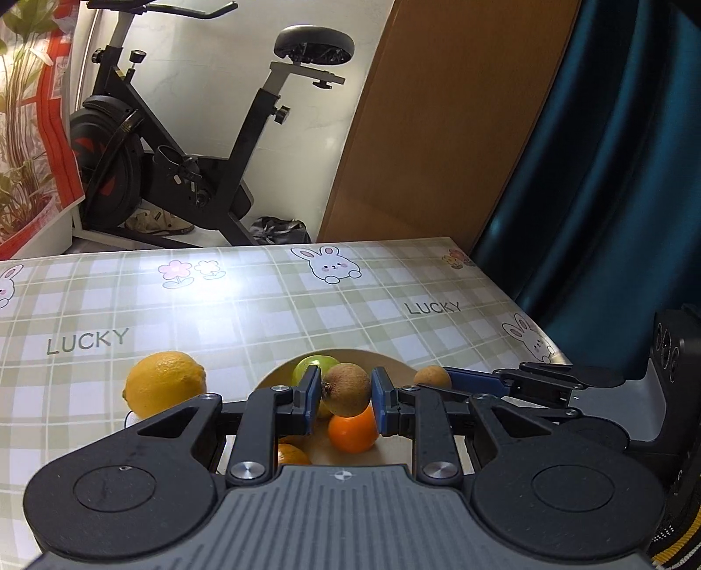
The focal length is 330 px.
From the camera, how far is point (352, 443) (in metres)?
0.216

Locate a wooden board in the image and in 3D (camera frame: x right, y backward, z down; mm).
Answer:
[438,123], at (159, -483, -291)

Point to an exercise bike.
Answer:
[175, 145]

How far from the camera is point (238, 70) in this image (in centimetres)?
89.6

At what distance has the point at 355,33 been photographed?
81.6 cm

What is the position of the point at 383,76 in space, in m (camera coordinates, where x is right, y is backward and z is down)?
(0.062, -0.439, -0.354)

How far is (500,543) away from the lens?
0.039 meters

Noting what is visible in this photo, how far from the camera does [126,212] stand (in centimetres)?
92.5

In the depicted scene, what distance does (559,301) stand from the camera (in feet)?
1.614

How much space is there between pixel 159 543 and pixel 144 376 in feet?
0.585

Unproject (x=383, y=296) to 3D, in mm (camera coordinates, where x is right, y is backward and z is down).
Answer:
(48, -405, 0)

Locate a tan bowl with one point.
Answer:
(390,360)

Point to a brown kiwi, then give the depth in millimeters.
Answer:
(346, 389), 136 millimeters

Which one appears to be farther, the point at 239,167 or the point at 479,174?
the point at 239,167

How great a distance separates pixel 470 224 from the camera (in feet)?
1.971

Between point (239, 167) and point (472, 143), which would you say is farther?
point (239, 167)

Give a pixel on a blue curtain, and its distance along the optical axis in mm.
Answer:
(614, 176), 367 mm

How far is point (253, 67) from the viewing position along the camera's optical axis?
89.3 cm

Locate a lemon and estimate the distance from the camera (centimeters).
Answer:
(164, 384), 18.5 centimeters

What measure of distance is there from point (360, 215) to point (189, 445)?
57.7cm

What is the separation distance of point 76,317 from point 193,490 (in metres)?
0.305

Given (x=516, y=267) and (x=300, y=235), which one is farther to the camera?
(x=300, y=235)

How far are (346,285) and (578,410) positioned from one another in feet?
0.985
